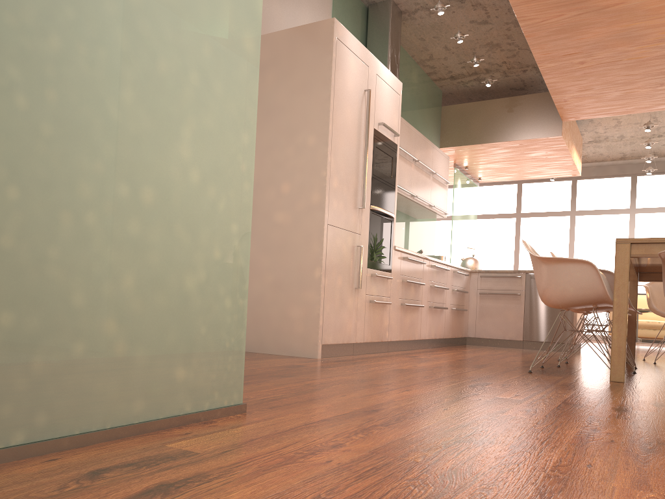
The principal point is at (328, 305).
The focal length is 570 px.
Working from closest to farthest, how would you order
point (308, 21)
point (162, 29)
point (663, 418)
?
point (162, 29)
point (663, 418)
point (308, 21)

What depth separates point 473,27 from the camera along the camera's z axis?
19.9ft

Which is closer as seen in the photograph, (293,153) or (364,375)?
(364,375)

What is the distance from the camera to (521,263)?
11524mm

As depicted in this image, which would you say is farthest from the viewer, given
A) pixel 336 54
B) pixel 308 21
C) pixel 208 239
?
pixel 308 21

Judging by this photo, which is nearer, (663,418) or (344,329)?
(663,418)

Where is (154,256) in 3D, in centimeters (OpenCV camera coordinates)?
(-42, -12, 140)

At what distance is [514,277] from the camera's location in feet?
21.5

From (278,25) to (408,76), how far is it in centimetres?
271

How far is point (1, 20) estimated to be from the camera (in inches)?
41.7

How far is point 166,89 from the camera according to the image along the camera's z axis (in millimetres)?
1417

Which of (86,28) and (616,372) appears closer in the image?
(86,28)

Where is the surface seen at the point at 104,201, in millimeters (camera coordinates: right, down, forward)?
(-496, -231, 1271)

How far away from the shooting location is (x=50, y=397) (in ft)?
3.86

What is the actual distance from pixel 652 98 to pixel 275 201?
15.4 ft

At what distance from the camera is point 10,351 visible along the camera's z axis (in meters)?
1.10

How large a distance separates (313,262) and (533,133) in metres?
4.72

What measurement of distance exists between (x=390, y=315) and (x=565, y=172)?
5.46 m

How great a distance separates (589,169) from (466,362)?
8.41 meters

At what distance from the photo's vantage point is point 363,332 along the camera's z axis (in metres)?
4.38

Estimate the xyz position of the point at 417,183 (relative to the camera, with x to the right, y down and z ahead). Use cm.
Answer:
(95, -130, 611)

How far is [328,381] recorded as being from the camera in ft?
8.59

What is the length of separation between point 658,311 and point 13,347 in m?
5.31
